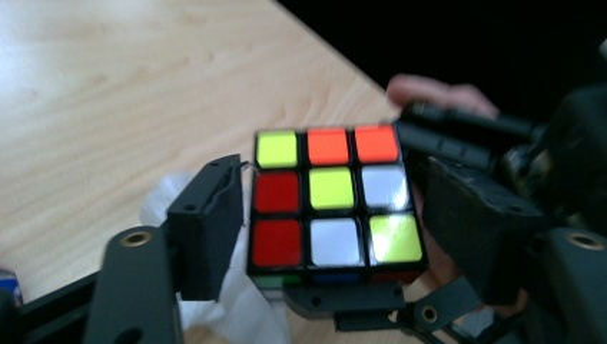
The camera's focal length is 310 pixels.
How much is the width of the cube? I need it in centimetres. Answer: 5.4 cm
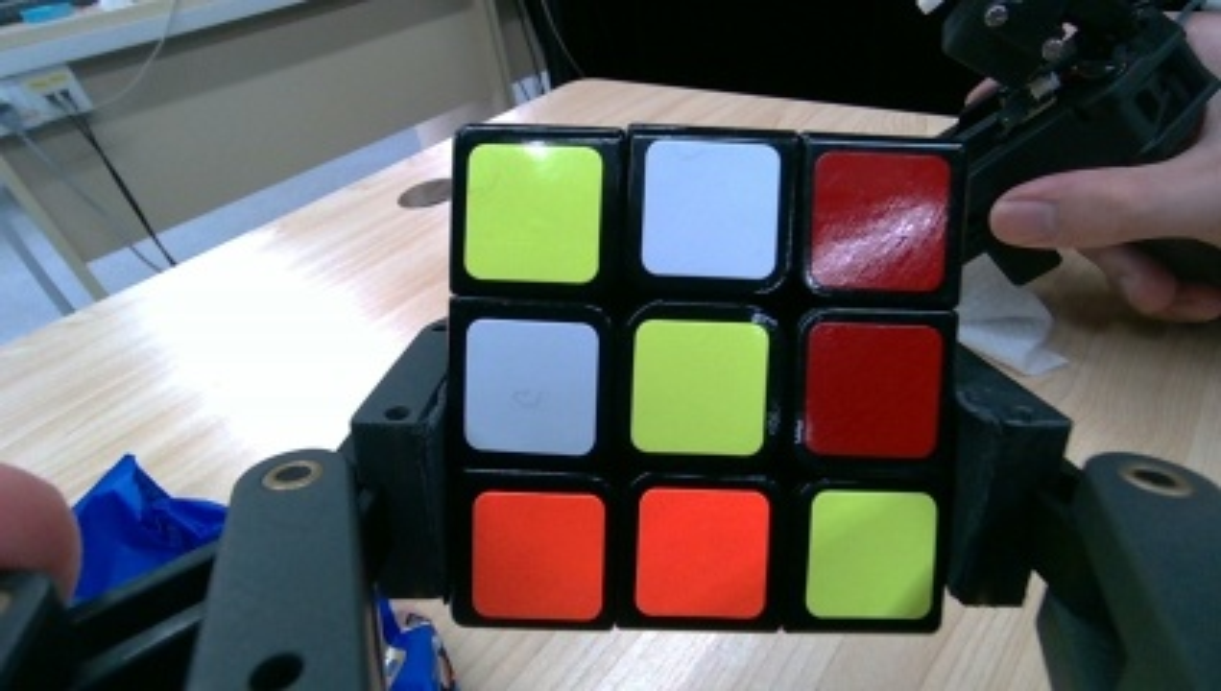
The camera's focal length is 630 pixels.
How much is the width of the puzzle cube? I need it in centimetres. Answer: 6.0 cm
